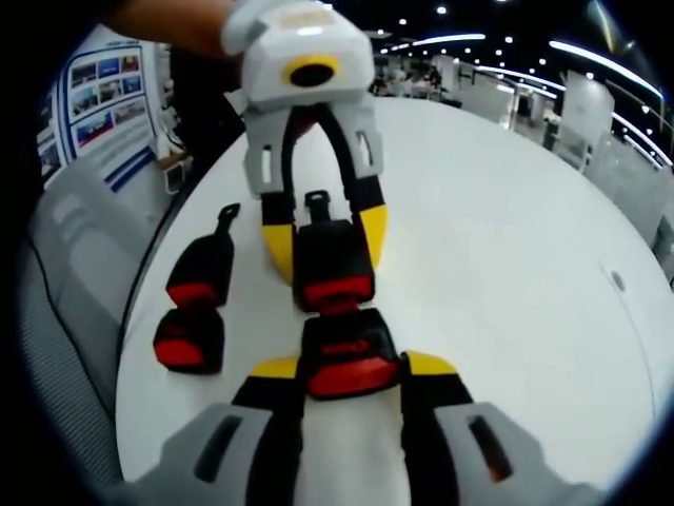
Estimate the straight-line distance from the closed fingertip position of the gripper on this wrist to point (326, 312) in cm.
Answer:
3.3

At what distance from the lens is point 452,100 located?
149.98 inches

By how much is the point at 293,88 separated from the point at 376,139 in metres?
0.069

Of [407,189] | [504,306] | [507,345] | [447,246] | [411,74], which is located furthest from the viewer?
[411,74]

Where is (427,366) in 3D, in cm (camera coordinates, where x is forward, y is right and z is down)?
(8.5, 3.7, 4.8)

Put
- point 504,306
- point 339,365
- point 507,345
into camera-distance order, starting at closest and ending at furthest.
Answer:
point 339,365
point 507,345
point 504,306

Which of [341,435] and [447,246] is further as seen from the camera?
[447,246]

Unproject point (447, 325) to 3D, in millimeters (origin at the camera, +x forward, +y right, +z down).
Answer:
(139, 72, 47)

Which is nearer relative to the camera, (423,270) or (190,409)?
(190,409)

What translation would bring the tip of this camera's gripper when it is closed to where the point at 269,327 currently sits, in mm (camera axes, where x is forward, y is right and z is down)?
(20, -57, -13)

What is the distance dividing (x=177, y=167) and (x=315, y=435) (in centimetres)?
190.9

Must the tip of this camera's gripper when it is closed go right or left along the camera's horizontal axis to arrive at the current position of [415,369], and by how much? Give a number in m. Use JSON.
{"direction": "right", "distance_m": 0.027}

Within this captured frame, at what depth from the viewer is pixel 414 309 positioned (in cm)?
15.0

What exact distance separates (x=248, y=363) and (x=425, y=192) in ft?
0.870

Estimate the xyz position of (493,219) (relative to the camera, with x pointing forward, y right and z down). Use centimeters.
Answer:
(22.1, 18.0, -4.6)

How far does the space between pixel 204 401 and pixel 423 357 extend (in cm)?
13.9

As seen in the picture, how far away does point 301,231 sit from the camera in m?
0.172

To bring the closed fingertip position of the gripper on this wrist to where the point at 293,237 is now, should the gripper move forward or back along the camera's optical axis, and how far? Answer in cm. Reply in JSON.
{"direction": "forward", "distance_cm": 2.7}

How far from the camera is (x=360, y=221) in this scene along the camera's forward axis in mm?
153

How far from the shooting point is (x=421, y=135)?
459 millimetres

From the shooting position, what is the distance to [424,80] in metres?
3.729

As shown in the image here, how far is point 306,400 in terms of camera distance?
110 mm

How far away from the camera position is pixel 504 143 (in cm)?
48.6

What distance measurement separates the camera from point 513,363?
0.360ft

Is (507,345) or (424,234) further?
(424,234)

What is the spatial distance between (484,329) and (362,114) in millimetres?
175

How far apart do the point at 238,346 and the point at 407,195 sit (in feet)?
0.782
